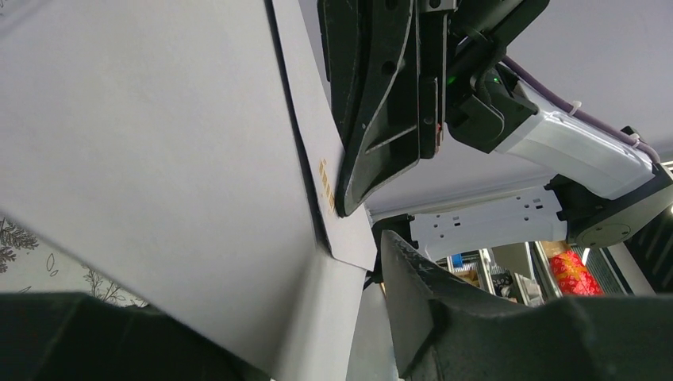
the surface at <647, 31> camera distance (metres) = 0.585
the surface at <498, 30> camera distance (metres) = 0.256
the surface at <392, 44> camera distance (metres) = 0.178
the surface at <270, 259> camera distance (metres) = 0.113
